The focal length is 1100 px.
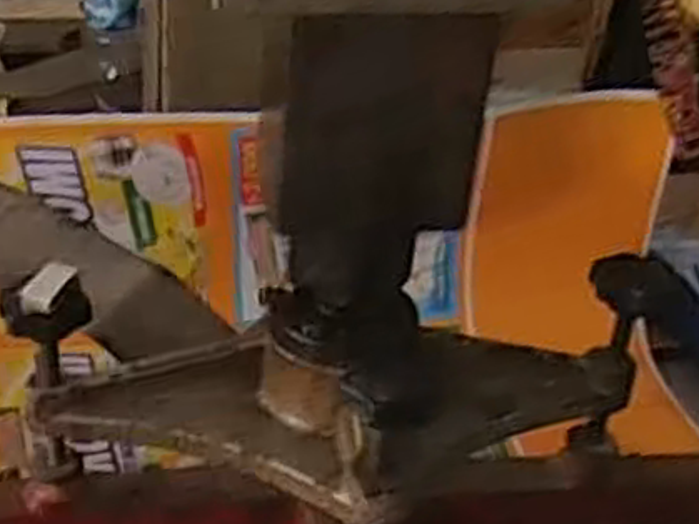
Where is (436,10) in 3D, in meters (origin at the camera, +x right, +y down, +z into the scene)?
(0.026, -0.080, 0.364)

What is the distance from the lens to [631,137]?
0.72 metres

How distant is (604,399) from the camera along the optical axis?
1.622 feet

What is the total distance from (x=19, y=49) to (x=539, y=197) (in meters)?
0.61

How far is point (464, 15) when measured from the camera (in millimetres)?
371

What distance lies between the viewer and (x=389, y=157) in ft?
1.30

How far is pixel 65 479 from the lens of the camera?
46.4cm

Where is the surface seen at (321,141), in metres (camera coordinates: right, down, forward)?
(-0.011, -0.042, 0.388)

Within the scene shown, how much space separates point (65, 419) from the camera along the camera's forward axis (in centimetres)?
43.6

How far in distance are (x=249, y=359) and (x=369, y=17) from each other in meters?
0.16

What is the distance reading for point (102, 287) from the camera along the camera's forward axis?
51.6 cm

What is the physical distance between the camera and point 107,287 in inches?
20.34

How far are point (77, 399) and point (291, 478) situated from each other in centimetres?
9.2

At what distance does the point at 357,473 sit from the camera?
409 mm

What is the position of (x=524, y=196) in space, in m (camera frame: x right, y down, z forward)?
(0.110, -0.042, 0.737)
